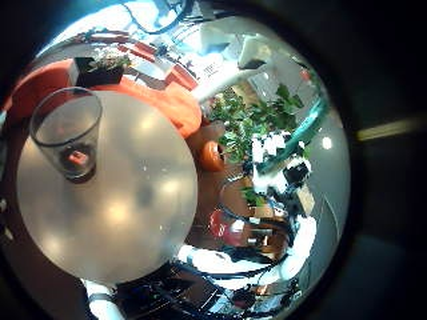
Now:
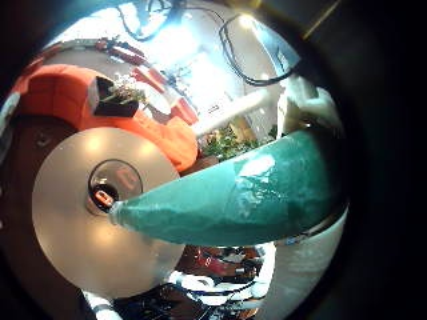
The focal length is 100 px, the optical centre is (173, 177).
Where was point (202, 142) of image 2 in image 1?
[205, 108]
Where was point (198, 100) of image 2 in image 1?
[195, 66]
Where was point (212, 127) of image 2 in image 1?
[214, 89]
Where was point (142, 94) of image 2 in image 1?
[126, 58]
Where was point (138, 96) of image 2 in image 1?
[122, 61]
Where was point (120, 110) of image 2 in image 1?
[104, 77]
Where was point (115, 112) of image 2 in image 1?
[99, 80]
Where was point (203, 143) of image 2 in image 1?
[207, 109]
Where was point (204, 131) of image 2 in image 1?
[206, 95]
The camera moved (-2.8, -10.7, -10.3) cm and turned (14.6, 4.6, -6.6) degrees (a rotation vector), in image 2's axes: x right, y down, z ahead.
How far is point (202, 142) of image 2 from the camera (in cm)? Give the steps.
Same point in image 1: (205, 108)
Lens distortion: too large to triangulate
Estimated depth ≈ 398.6 cm
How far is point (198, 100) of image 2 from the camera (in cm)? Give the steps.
Same point in image 1: (195, 66)
Lens distortion: too large to triangulate
Estimated depth ≈ 470.7 cm
